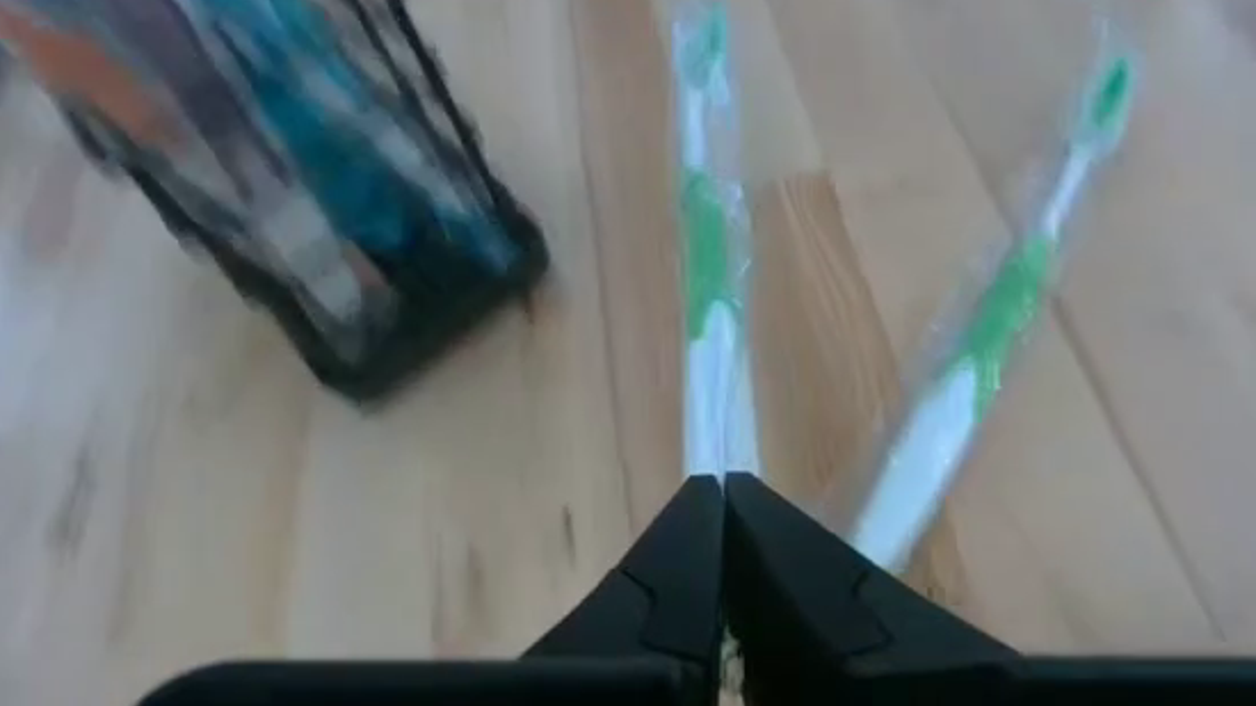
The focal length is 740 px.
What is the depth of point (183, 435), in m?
0.237
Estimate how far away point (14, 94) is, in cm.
38.2
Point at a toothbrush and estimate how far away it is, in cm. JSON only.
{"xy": [935, 439], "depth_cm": 18.3}
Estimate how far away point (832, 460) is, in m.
0.188
